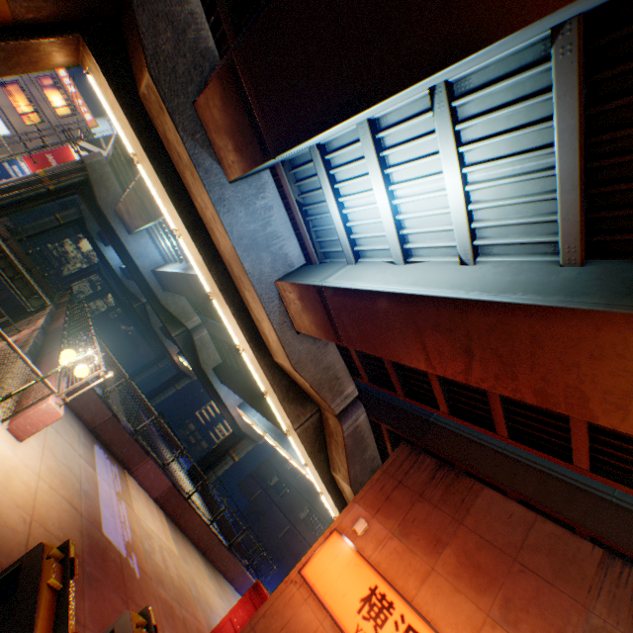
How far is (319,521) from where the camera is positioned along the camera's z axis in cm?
3688

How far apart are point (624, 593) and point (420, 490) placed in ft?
16.3

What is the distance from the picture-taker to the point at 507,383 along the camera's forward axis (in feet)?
19.1

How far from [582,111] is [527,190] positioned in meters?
1.35

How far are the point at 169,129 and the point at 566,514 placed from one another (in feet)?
50.0

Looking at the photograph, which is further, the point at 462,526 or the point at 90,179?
the point at 90,179

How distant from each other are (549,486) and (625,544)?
188cm

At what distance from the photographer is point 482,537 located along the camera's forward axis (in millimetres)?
8945

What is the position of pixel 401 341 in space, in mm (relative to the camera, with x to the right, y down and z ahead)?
(2006, 598, 7508)

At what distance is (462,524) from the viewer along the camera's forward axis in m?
9.39

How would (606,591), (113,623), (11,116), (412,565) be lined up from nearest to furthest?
1. (113,623)
2. (606,591)
3. (412,565)
4. (11,116)

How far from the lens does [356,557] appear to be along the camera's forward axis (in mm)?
9469

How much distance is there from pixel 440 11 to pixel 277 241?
7.50 metres

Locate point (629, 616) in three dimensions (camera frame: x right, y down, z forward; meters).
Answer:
(6.72, 6.45, 6.80)

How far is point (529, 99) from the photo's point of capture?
466cm

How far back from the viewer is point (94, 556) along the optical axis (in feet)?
22.9

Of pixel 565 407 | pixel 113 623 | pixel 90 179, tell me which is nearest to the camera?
pixel 113 623

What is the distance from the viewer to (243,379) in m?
28.4

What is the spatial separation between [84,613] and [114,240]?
2816 centimetres

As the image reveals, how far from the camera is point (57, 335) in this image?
1476 cm

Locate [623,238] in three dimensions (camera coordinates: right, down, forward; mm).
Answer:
(4579, -1158, 4719)

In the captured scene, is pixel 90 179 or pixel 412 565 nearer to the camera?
pixel 412 565

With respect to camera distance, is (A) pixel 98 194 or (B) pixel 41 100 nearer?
(A) pixel 98 194
